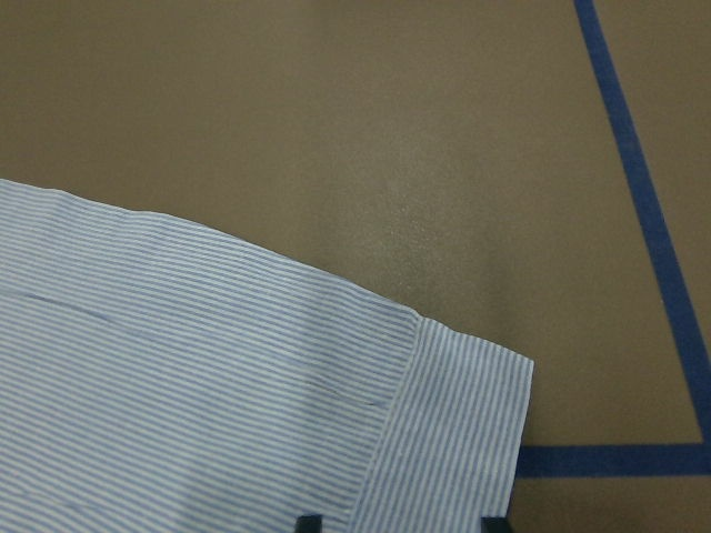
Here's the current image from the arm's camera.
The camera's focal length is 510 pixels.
> Which has the lower depth value, pixel (176, 454) or pixel (318, 71)? Answer in a sentence.
Pixel (176, 454) is nearer.
> How far off is pixel (130, 460) from whoever took this picture? In cm, please. Tell me briefly.
Looks like 18.2 cm.
> How far apart, point to point, are pixel (24, 315) and pixel (176, 454)? In cm, please. Tell me briefly.
About 9.4 cm.
> What's the depth of pixel (239, 371) in this frame? In cm, please. Answer in a sentence.
The depth is 19.5 cm.
